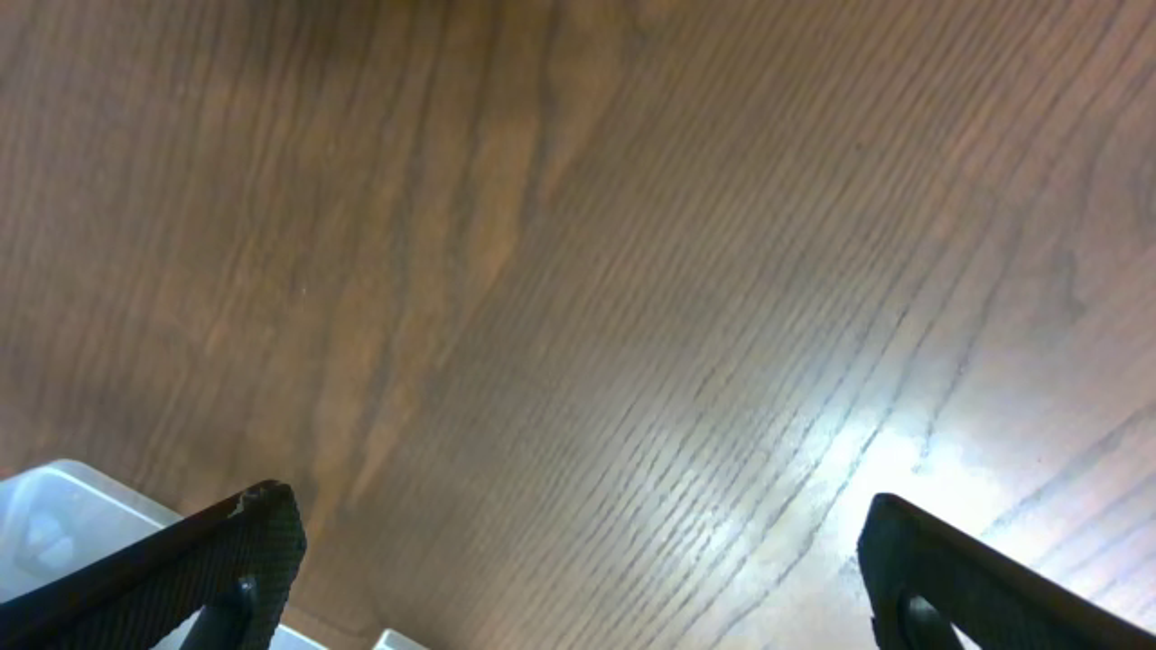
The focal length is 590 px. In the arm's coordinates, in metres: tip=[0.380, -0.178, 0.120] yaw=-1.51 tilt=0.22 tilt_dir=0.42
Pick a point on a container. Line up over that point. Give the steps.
Container: at (44, 515)
Where the gripper would land: (601, 340)
Gap right in the picture ≈ -0.249 m
Gap up in the picture ≈ -0.089 m
Picture right, in the arm's axes = (cos(yaw), sin(yaw)) = (cos(-1.51), sin(-1.51)) = (0.061, -0.998)
Picture up, in the arm's axes = (-sin(yaw), cos(yaw)) = (0.998, 0.061)
Move = gap right · picture right + gap up · picture up = -0.249 · (0.061, -0.998) + (-0.089) · (0.998, 0.061) = (-0.104, 0.243) m
Goal = tip + move = (0.380, -0.178) + (-0.104, 0.243) = (0.276, 0.065) m
Distance to move = √((-0.104)² + 0.243²) = 0.264 m
Already lined up (within 0.02 m)? 0.264 ≥ 0.02, so no
